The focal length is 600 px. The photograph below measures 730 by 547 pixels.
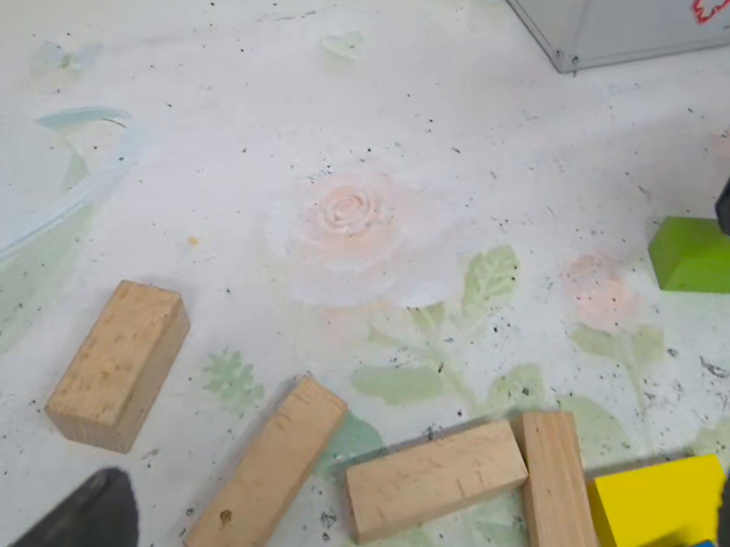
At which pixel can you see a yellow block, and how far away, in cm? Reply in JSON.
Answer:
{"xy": [652, 503], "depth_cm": 26.1}

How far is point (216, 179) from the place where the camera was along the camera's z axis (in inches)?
14.72

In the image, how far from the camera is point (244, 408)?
300 mm

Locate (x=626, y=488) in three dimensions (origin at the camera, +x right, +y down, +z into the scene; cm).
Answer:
(11.3, 8.4, 26.5)

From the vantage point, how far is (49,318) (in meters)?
0.324

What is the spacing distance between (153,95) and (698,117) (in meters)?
0.393

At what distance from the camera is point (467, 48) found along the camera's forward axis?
0.453 m

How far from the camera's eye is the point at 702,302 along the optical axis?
0.332 meters

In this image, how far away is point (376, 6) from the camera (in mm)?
480

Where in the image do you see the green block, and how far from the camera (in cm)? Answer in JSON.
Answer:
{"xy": [708, 258], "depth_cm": 31.2}

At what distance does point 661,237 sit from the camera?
13.00 inches

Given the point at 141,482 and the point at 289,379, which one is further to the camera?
the point at 289,379

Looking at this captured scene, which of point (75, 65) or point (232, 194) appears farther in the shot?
point (75, 65)

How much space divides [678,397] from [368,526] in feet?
0.542

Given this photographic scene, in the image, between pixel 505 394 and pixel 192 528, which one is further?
pixel 505 394

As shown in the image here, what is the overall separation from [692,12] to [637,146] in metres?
0.128

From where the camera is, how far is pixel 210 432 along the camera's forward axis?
0.294 m

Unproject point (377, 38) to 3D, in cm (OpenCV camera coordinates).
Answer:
(1.0, -17.4, 45.5)

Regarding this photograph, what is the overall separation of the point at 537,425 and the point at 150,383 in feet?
0.571
